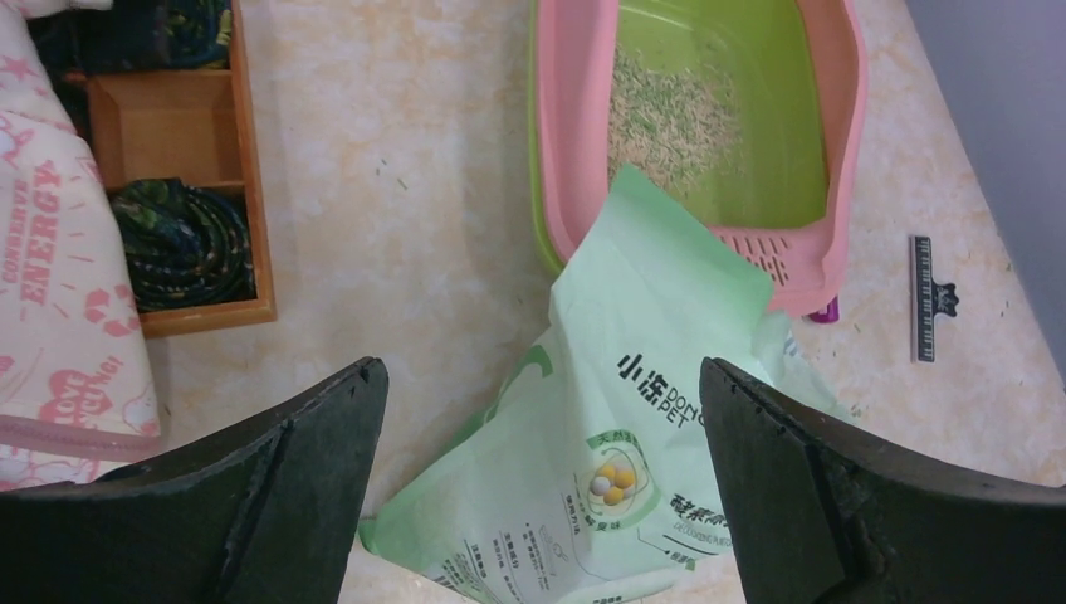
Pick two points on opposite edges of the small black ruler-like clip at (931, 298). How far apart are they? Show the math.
True size ≈ 4.6 cm
Endpoints: (913, 299), (958, 298)
Size in pixels = sqrt((958 - 913)^2 + (299 - 298)^2) = 45 px
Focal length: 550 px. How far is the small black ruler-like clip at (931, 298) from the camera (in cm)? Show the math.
Depth = focal length * true size / size in pixels = 550 * 4.6 / 45 = 56.2 cm
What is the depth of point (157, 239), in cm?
33.3
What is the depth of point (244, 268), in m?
0.361
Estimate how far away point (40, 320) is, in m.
0.281
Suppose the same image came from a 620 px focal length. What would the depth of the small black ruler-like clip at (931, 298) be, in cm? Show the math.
Depth = focal length * true size / size in pixels = 620 * 4.6 / 45 = 63.4 cm
